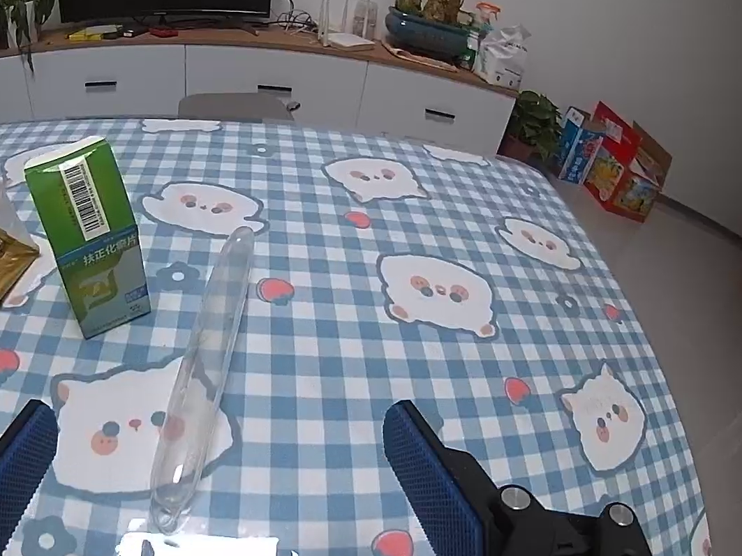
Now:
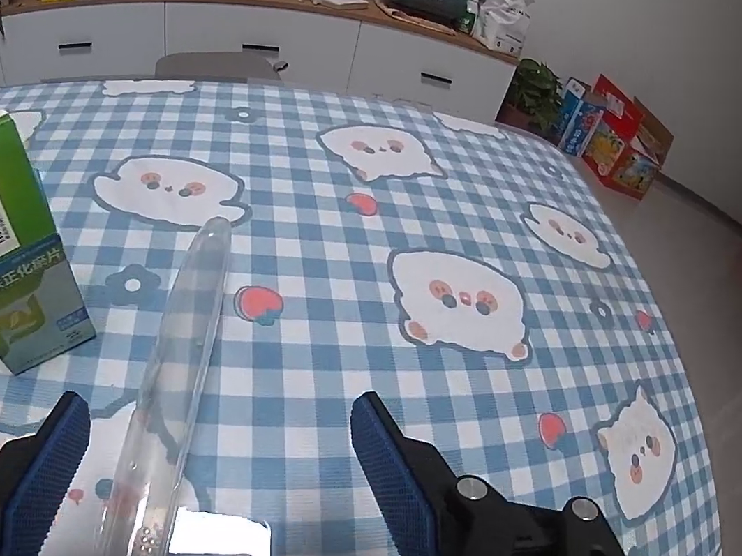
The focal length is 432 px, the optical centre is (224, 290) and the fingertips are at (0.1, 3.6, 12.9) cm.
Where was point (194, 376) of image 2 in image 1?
[227, 339]
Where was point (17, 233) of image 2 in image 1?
[109, 221]
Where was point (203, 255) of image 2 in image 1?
[232, 256]
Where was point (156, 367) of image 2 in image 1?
[198, 333]
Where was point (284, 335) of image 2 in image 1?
[295, 313]
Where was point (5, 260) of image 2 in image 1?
[98, 240]
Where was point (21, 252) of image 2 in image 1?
[110, 235]
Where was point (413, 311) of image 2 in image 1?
[396, 298]
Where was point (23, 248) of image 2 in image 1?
[112, 232]
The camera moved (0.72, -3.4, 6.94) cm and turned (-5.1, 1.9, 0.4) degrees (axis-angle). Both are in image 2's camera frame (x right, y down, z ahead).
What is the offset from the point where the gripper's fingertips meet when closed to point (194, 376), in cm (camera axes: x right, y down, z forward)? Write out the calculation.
Same point in image 1: (227, 339)
Lens distortion: small
Corrected for the turn = (227, 339) rotated by (5.1, -1.9, -0.4) degrees = (213, 300)
Parallax in y = 300 - 376 = -76 px
Pixels from centre = 300 - 290 = 10 px
Depth = (focal length * move down - pixels from centre * move ahead) / parallax = (432 * (-3.4) - 10 * 6.94) / (-76) = (-1468.8 - 69.4) / (-76) = -1538.2 / (-76) = 20.2 cm
Right of the camera = (x - centre x) * depth / focal length = (194 - 224) * 20.2 / 432 = -1.4 cm
Down from the camera = (y - centre y) * depth / focal length = (376 - 290) * 20.2 / 432 = 4.0 cm
Offset = (right, down, depth) - fingertips = (-1.4, 4.0, 20.2) - (0.1, 3.6, 12.9) = (-1.5, 0.4, 7.3) cm
Would closing now pinch that exact spot? no
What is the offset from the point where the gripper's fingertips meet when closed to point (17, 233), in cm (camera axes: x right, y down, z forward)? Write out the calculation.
Same point in image 1: (109, 221)
Lens distortion: too large to triangulate
Depth: about 14.1 cm
Right of the camera: about -7.4 cm
Down from the camera: about -2.0 cm
Offset = (right, down, depth) - fingertips = (-7.4, -2.0, 14.1) - (0.1, 3.6, 12.9) = (-7.5, -5.6, 1.2) cm
Would closing now pinch that exact spot? no
